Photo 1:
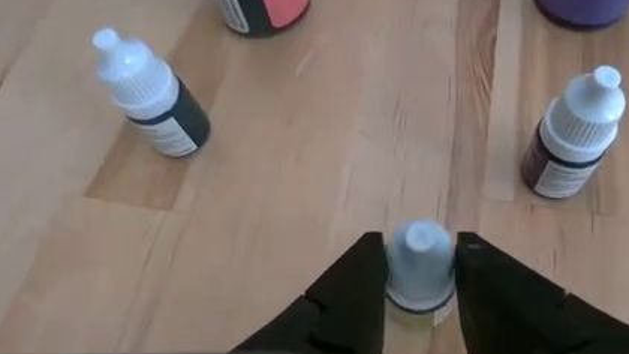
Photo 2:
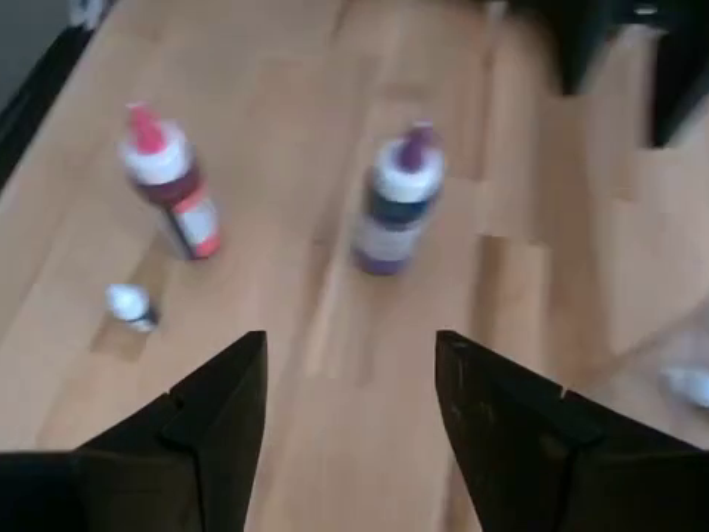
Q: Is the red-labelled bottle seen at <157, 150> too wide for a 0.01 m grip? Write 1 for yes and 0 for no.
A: 1
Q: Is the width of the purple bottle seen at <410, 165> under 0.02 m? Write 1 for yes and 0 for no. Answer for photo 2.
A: 0
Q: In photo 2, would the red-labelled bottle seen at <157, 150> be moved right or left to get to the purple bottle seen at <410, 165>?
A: right
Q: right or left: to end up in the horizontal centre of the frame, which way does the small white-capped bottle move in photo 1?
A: left
